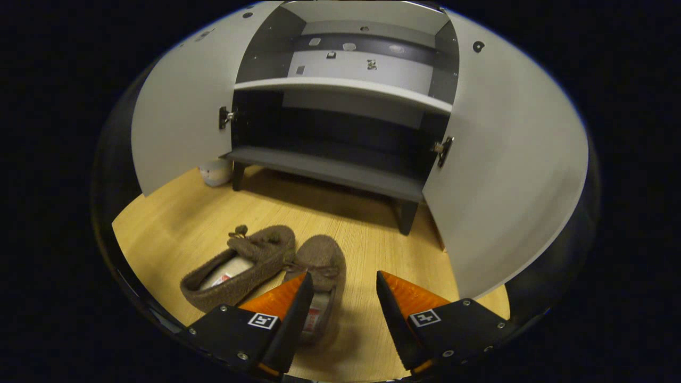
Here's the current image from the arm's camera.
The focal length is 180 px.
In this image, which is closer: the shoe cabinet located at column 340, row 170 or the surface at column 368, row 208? the shoe cabinet located at column 340, row 170
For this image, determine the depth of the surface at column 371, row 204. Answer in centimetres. 44.3 cm
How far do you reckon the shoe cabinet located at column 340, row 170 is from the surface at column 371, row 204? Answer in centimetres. 15.0 cm
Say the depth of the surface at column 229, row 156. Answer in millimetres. 310 mm
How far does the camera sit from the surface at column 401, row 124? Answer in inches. 17.6 in
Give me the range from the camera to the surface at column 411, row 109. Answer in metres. 0.413 m
